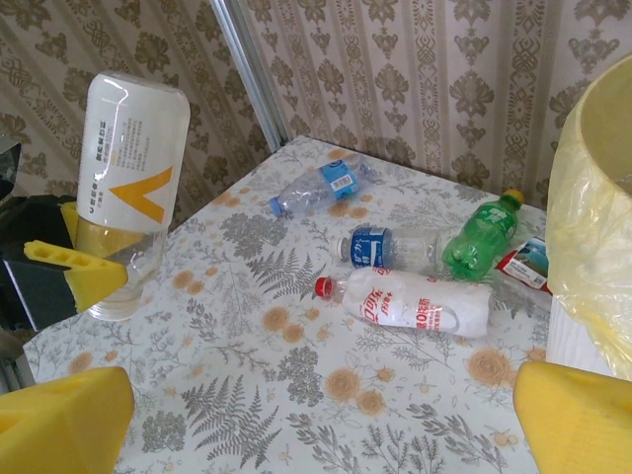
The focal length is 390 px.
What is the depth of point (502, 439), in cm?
38.8
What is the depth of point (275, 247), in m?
0.68
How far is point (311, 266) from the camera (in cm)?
62.5
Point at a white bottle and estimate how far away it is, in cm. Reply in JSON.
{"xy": [136, 118], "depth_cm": 25.0}
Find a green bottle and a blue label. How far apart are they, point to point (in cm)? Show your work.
Green bottle: pixel (470, 252), depth ≈ 49.7 cm
Blue label: pixel (341, 178), depth ≈ 69.0 cm
Gap in the image plane ≈ 20.0 cm
Depth gap = 69.0 - 49.7 = 19.3 cm
Distance = √(gap in the image plane² + depth gap²) = √(20.0² + 19.3²) = 27.8 cm
